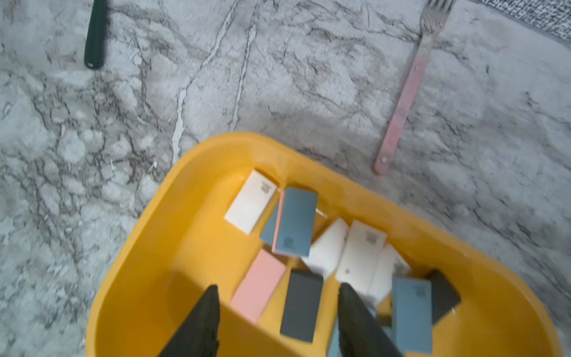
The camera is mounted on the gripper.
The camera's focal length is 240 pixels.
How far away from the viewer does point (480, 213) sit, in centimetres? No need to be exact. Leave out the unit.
22
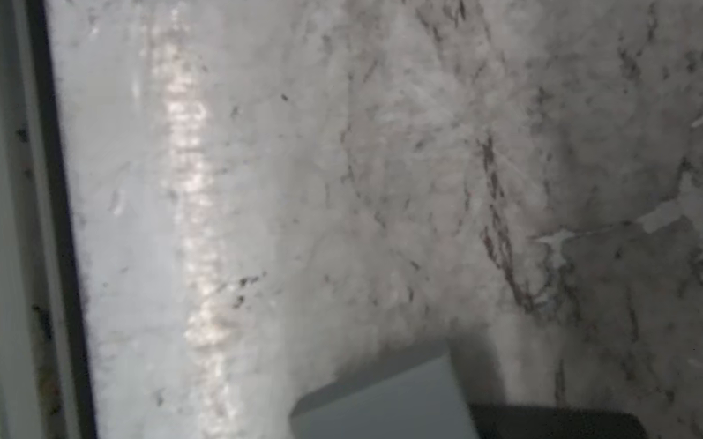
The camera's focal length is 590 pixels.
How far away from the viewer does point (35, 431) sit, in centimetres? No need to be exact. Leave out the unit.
12
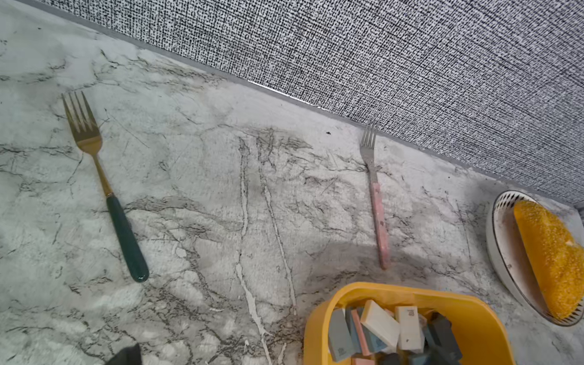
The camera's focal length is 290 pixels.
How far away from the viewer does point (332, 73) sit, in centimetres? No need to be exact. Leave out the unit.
43
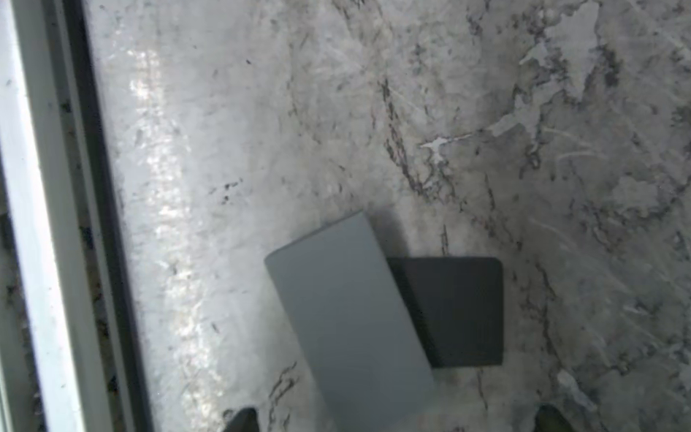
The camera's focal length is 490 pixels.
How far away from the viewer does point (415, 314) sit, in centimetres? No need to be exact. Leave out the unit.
13
